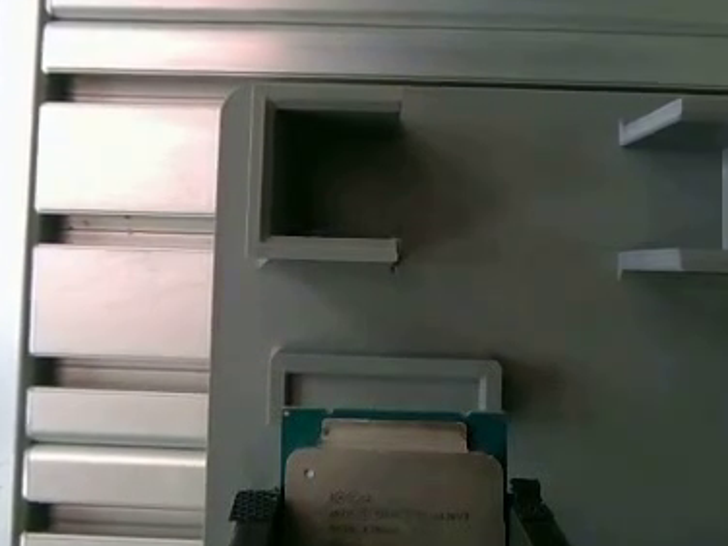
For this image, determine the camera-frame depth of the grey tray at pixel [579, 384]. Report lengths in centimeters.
20.6 cm or so.

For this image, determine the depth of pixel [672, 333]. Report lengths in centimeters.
20.6 cm or so.

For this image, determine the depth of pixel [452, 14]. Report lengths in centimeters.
21.2 cm or so.

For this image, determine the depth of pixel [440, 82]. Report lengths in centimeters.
21.2 cm or so.

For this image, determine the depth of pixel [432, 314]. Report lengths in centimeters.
20.5 cm or so.

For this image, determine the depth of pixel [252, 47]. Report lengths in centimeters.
21.1 cm or so.

